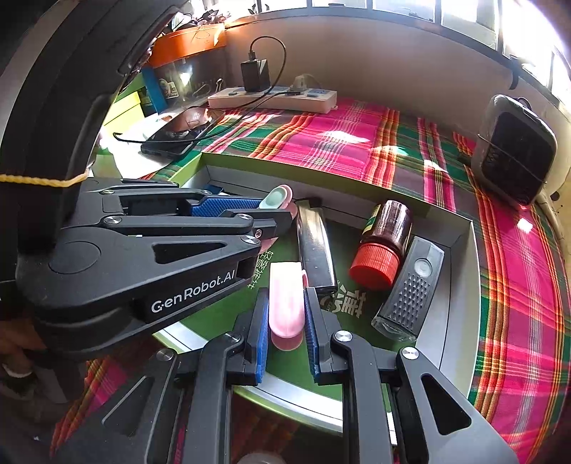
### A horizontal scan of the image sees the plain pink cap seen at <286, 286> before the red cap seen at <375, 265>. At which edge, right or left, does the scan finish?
Right

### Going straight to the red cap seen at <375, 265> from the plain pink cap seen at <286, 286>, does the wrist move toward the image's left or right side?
Right

